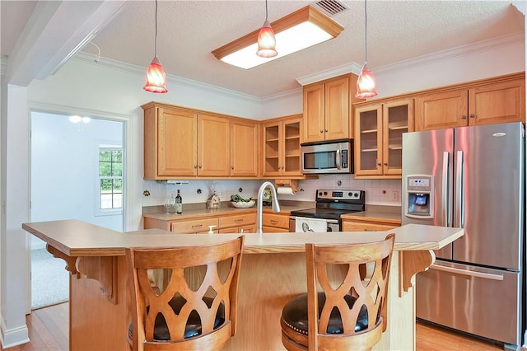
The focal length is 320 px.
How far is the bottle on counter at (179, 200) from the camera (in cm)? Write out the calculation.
Endpoints: (178, 189), (178, 214)
Actual size ≈ 29.7 cm
Apparent size = 214 - 189 = 25 px
Depth = focal length × actual size / apparent size = 320 × 29.7 / 25 = 380.2 cm
